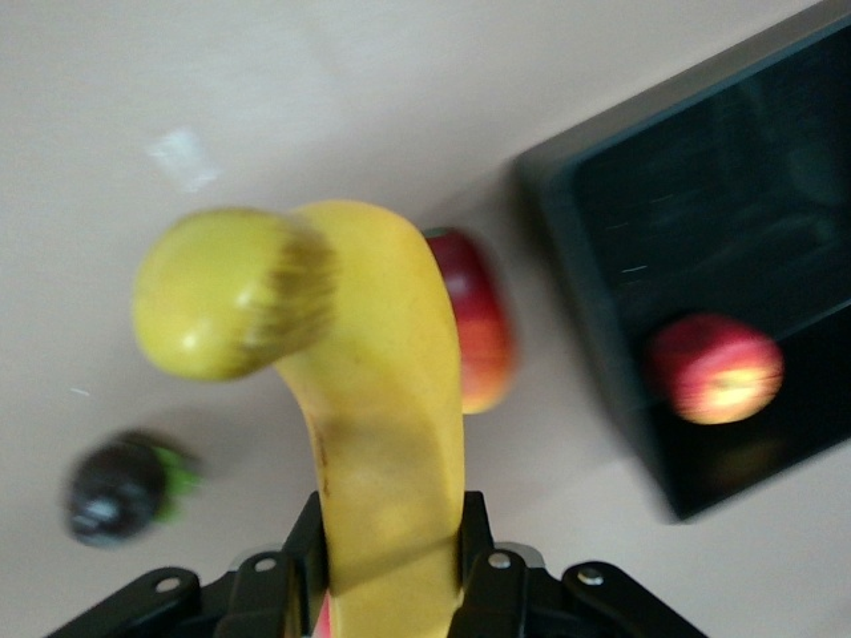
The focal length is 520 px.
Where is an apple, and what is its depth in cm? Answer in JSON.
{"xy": [716, 366], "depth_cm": 32.1}
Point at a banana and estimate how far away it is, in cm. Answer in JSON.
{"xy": [326, 293], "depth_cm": 11.6}
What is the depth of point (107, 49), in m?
0.26
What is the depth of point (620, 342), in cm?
37.6
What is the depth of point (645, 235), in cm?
34.7
